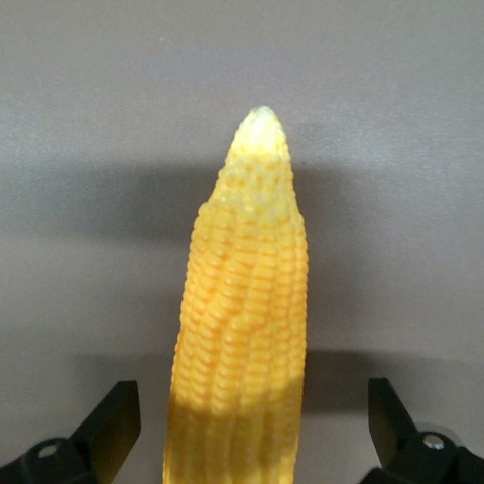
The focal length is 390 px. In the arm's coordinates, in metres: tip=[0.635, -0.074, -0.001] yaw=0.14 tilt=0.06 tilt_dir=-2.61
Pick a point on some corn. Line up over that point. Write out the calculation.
Corn: pixel (236, 382)
Going straight down, the gripper lands at: (255, 385)
Gap right in the picture ~ -0.001 m
Gap up in the picture ~ 0.020 m
Picture right, in the arm's axes = (cos(yaw), sin(yaw)) = (cos(0.14), sin(0.14)) = (0.990, 0.140)
Picture up, in the arm's axes = (-sin(yaw), cos(yaw)) = (-0.140, 0.990)
Move = gap right * picture right + gap up * picture up = -0.001 * (0.990, 0.140) + 0.020 * (-0.140, 0.990) = (-0.004, 0.020) m
New position = tip + move = (0.635, -0.074) + (-0.004, 0.020) = (0.631, -0.054) m
Length of the move = sqrt((-0.004)**2 + 0.020**2) = 0.02040 m
Lined up before moving (within 0.02 m)? 0.02040 >= 0.02, so no
